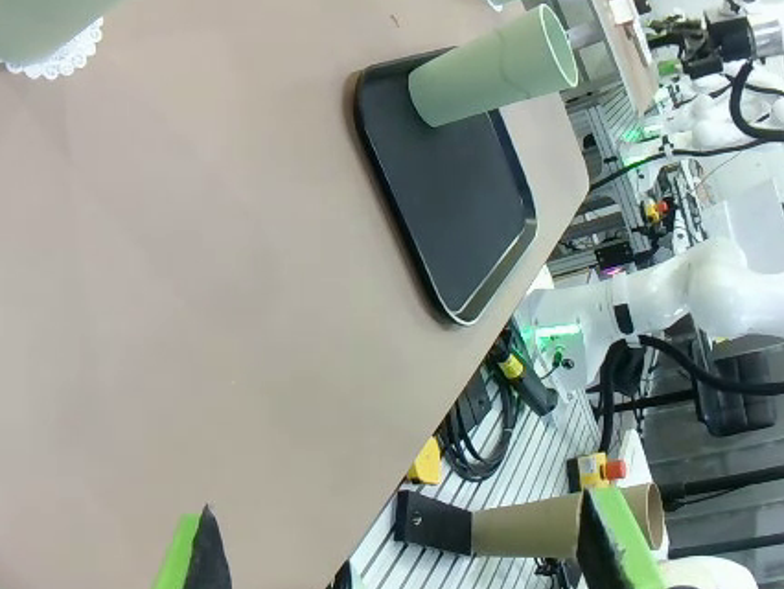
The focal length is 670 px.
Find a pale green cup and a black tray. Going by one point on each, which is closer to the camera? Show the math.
Pale green cup: pixel (521, 61), depth ≈ 58.2 cm
Black tray: pixel (455, 184), depth ≈ 70.8 cm
Compare the depths: 58.2 < 70.8
Closer: pale green cup
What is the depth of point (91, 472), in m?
0.29
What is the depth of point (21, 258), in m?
0.29
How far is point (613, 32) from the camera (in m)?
2.30
